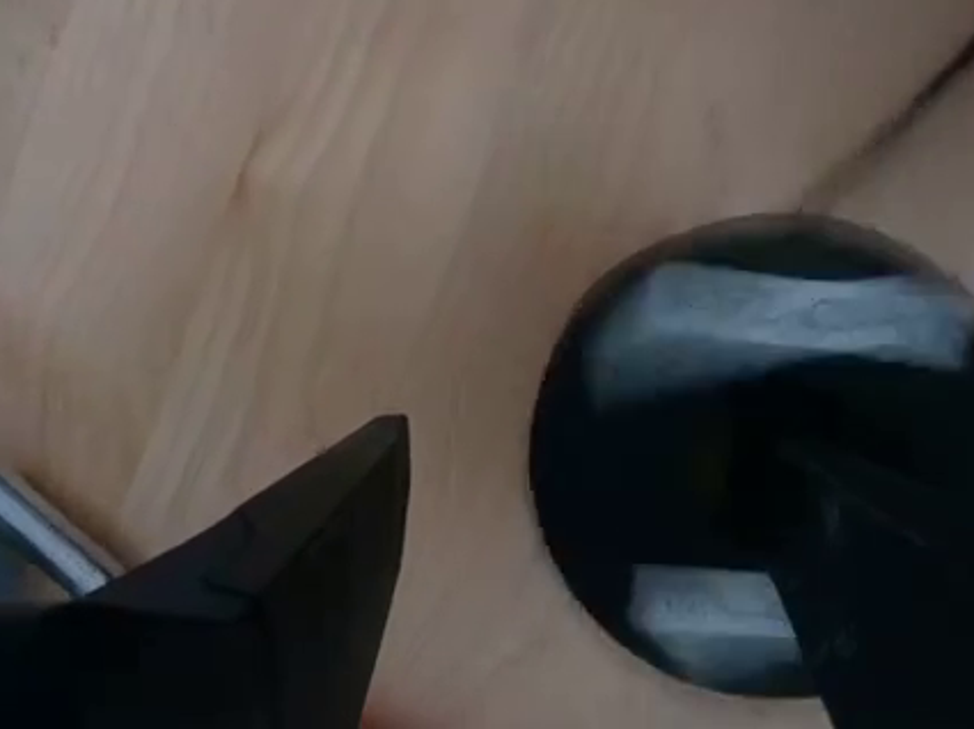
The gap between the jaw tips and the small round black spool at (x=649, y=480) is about 13 mm.
